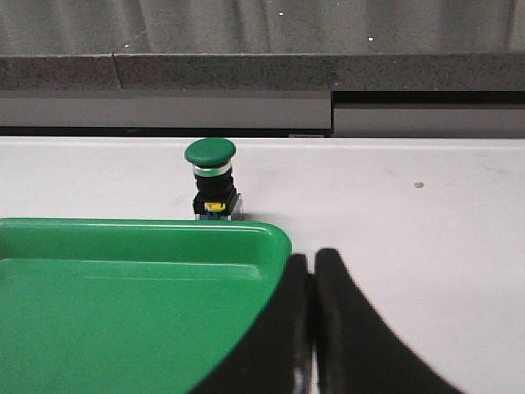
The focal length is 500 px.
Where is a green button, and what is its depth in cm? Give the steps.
Position in the image: (212, 151)
Opposite edges: (185, 153), (234, 153)
Apparent size = 234 - 185 = 49 px
Actual size ~ 3.6 cm
Depth = focal length * actual size / apparent size = 500 * 3.6 / 49 = 36.7 cm
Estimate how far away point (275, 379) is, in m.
0.07
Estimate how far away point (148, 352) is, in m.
0.31
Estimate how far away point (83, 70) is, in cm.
53.0
